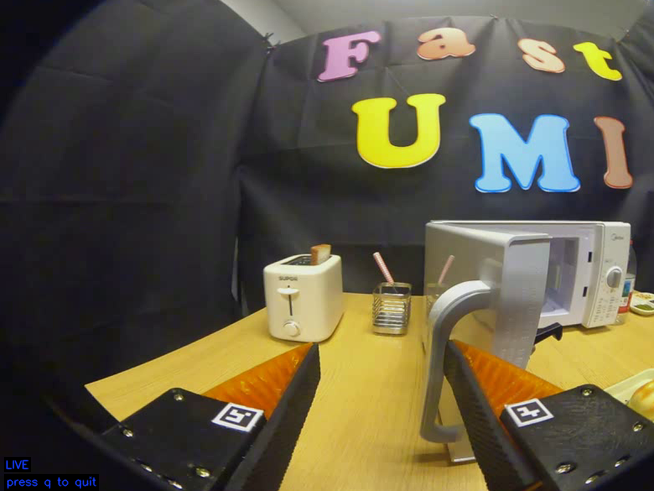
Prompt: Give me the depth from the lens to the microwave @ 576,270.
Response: 347 mm

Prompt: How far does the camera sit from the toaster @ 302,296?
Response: 514 mm

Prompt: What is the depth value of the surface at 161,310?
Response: 687 mm

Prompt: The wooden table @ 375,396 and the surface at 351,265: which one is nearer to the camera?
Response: The wooden table @ 375,396

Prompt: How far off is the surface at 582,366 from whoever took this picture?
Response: 238 mm

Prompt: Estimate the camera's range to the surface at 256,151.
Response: 961 mm

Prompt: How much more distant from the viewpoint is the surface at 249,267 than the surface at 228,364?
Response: 558 mm

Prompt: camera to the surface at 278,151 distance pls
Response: 936 mm

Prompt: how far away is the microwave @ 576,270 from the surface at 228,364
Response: 676 mm

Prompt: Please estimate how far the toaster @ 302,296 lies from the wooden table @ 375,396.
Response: 250 mm

